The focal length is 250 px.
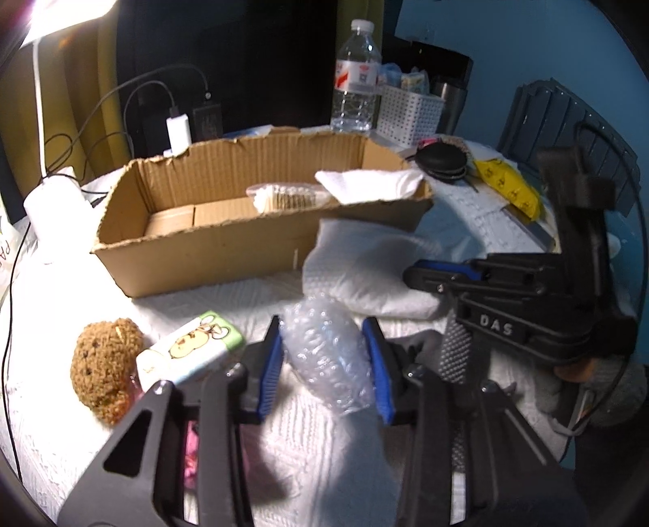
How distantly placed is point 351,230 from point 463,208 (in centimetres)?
23.4

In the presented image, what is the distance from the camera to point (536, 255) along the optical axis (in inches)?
5.48

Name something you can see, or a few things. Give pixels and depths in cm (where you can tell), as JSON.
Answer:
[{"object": "brown plush toy", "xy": [106, 365]}, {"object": "open cardboard box", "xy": [227, 251], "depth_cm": 15.4}, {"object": "small tissue pack", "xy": [190, 348], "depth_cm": 11.1}]

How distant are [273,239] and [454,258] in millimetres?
183

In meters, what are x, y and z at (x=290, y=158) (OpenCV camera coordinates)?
(-0.034, -0.110, 0.246)

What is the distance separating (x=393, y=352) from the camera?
89 mm

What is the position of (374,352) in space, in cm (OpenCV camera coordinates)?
(2.0, 3.5, 9.1)

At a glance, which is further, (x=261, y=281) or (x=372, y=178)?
(x=372, y=178)

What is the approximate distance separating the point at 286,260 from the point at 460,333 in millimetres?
133

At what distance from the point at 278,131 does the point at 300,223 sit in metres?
0.135

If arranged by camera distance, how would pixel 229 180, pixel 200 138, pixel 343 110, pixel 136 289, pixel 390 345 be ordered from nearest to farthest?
pixel 390 345 < pixel 136 289 < pixel 229 180 < pixel 200 138 < pixel 343 110

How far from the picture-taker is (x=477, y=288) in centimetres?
12.8

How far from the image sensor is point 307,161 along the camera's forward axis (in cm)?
25.5

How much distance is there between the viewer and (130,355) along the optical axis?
4.53 inches

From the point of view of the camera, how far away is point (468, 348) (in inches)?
5.27

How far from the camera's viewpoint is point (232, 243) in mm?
147

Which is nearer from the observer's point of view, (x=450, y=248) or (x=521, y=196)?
(x=450, y=248)

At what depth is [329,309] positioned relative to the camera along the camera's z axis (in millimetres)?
106
